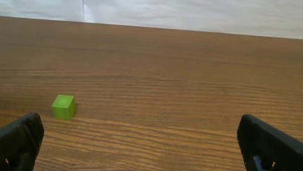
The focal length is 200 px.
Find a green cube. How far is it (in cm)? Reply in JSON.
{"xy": [64, 106], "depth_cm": 30.1}
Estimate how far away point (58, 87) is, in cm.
38.0
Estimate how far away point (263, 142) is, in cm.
7.9
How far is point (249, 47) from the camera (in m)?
0.55
